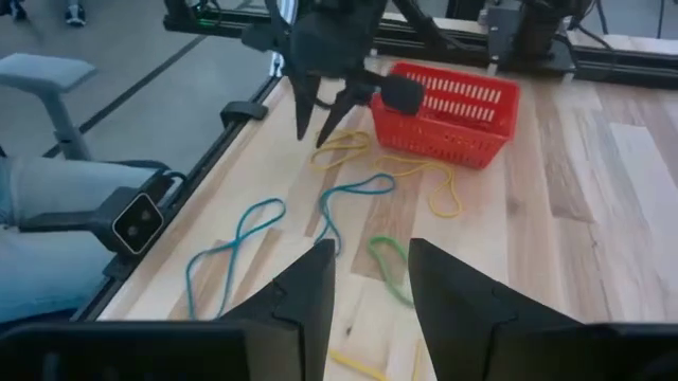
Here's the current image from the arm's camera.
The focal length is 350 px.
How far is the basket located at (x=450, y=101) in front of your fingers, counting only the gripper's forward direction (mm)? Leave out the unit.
357

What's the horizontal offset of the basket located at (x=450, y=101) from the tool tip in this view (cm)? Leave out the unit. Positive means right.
12.9

